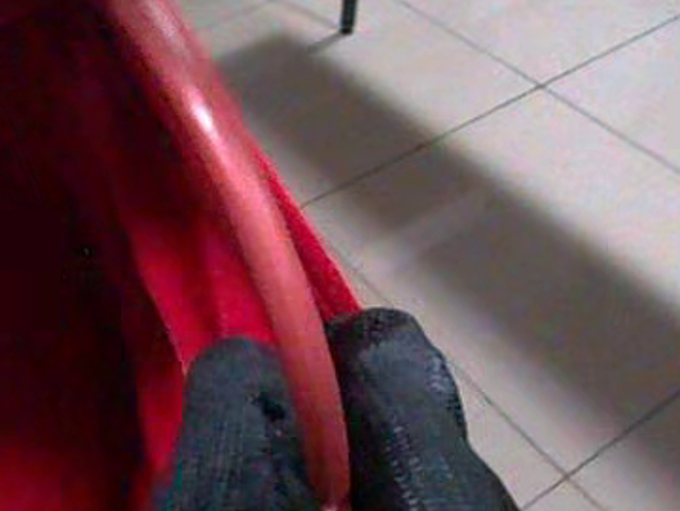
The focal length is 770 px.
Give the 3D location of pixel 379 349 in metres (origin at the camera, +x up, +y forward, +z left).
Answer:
(-0.010, 0.080, -0.004)

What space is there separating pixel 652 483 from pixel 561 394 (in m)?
0.14

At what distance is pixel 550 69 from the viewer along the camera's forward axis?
134.9cm

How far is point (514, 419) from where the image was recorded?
92.8 centimetres

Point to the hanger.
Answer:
(254, 207)

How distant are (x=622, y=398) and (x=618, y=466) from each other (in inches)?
3.49

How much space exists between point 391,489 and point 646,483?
0.93m

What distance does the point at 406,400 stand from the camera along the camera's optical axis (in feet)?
0.24

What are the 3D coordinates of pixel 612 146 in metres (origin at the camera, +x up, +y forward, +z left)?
(0.164, 1.226, -0.410)

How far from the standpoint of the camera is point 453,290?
104.0 centimetres

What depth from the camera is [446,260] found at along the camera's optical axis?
1.07 m

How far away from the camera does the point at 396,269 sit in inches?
41.73

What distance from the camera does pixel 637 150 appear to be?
1.22 m

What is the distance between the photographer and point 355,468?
0.07 metres
